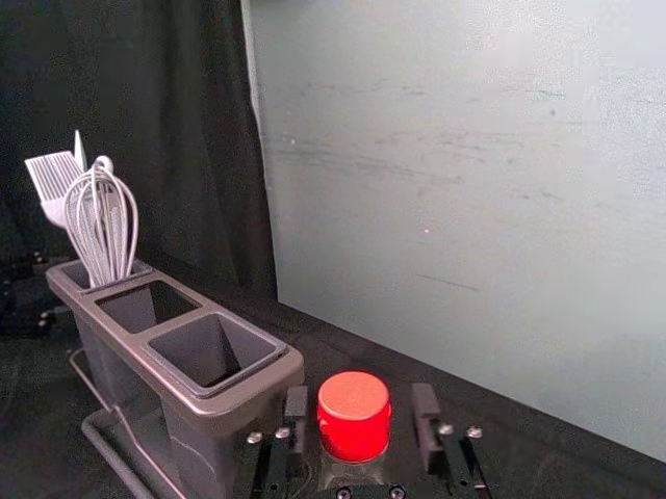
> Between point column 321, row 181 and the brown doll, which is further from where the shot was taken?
No brown doll in view
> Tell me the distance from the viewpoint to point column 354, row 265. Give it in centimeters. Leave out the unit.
88.0
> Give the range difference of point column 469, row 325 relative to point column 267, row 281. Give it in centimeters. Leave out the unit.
-27.5
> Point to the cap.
column 354, row 414
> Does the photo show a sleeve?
No
